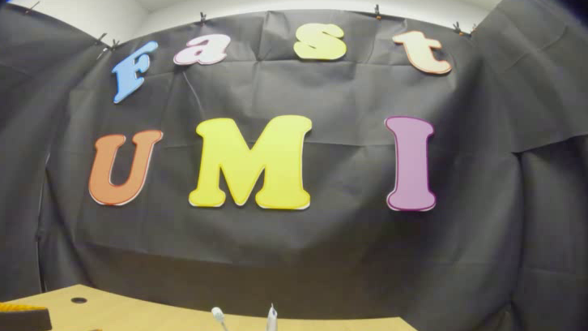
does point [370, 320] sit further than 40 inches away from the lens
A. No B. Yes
A.
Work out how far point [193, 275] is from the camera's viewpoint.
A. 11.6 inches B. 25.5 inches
B.
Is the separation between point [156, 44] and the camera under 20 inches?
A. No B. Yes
A.
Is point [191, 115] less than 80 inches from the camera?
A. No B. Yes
B.
